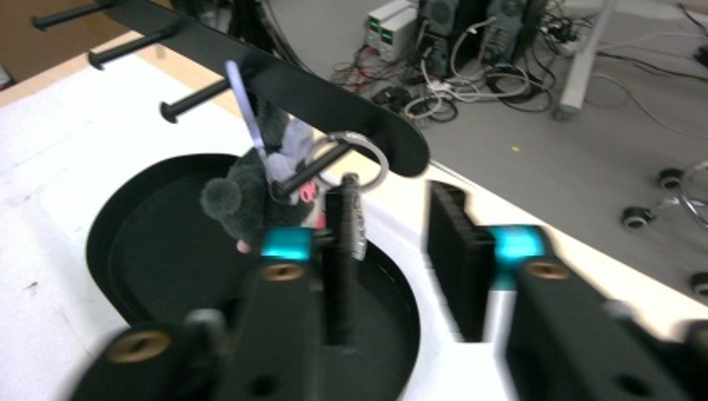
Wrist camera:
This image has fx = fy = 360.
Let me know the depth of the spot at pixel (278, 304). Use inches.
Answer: 2.4
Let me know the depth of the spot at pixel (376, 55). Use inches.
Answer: 65.9
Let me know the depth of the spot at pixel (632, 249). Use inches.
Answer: 40.3
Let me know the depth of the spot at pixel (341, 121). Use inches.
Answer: 5.3
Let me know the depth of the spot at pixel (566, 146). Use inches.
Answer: 50.3
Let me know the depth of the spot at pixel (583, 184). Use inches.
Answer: 46.2
